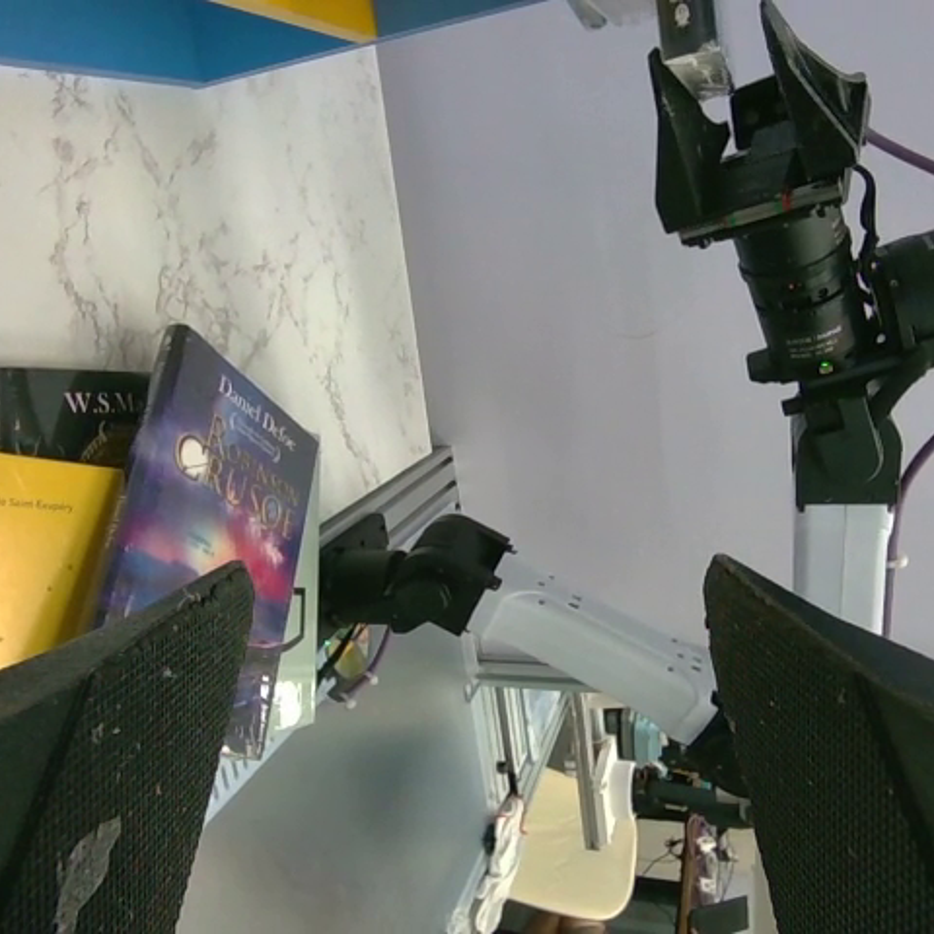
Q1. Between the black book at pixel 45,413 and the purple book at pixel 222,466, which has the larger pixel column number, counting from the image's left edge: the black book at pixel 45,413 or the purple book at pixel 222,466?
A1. the purple book

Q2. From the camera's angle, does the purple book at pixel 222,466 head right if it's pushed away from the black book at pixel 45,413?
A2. yes

